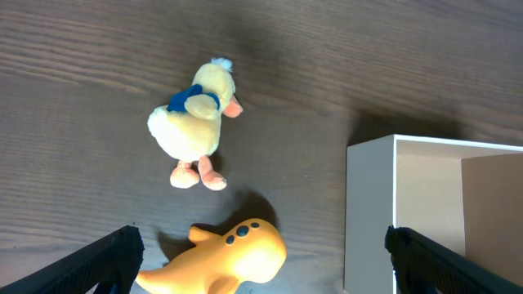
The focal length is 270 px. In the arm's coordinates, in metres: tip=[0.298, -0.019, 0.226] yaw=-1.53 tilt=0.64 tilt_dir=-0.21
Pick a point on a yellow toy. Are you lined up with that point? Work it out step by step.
Yellow toy: at (240, 256)
Spot straight below the gripper: (226, 205)
Gap right in the image: about 0.013 m
Gap up in the image: about -0.047 m
Image right, in the arm's axes = (cos(yaw), sin(yaw)) = (cos(-1.53), sin(-1.53)) = (0.041, -0.999)
Image up, in the arm's axes = (-sin(yaw), cos(yaw)) = (0.999, 0.041)
Move = gap right * image right + gap up * image up = 0.013 * (0.041, -0.999) + (-0.047) * (0.999, 0.041) = (-0.046, -0.015) m
Target = tip + move = (0.298, -0.019) + (-0.046, -0.015) = (0.252, -0.034) m
Distance to move = sqrt((-0.046)^2 + (-0.015)^2) = 0.048 m
Lined up (within 0.02 m)? 0.048 >= 0.02, so no
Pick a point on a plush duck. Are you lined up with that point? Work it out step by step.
Plush duck: at (184, 122)
Spot straight below the gripper: (226, 205)
Gap right in the image: about -0.049 m
Gap up in the image: about 0.085 m
Image right, in the arm's axes = (cos(yaw), sin(yaw)) = (cos(-1.53), sin(-1.53)) = (0.041, -0.999)
Image up, in the arm's axes = (-sin(yaw), cos(yaw)) = (0.999, 0.041)
Move = gap right * image right + gap up * image up = -0.049 * (0.041, -0.999) + 0.085 * (0.999, 0.041) = (0.083, 0.052) m
Target = tip + move = (0.298, -0.019) + (0.083, 0.052) = (0.381, 0.033) m
Distance to move = sqrt(0.083^2 + 0.052^2) = 0.098 m
Lined up (within 0.02 m)? 0.098 >= 0.02, so no
